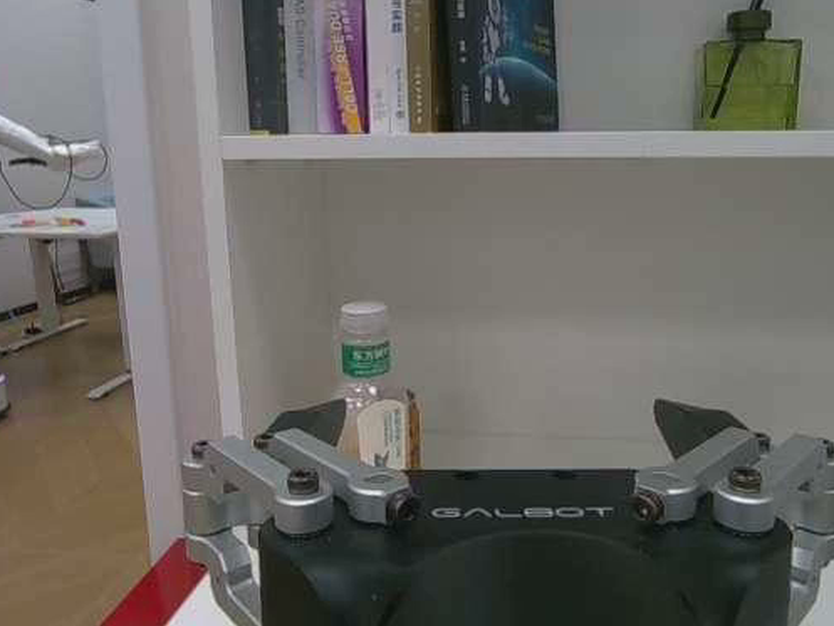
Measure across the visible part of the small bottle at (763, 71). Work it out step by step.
Physical size ≈ 8.9 cm
Edge pixels: (704, 68), (799, 74)
Size in the image = sqrt((799 - 704)^2 + (74 - 68)^2) = 95 px
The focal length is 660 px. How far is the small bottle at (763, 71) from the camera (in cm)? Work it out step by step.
Distance = focal length * physical size / size in the image = 660 * 8.9 / 95 = 61.8 cm
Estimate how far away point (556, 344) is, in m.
0.75
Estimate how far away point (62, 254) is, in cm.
478.7
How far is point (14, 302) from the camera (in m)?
4.35
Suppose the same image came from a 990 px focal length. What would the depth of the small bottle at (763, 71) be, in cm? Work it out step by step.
Distance = focal length * physical size / size in the image = 990 * 8.9 / 95 = 92.7 cm
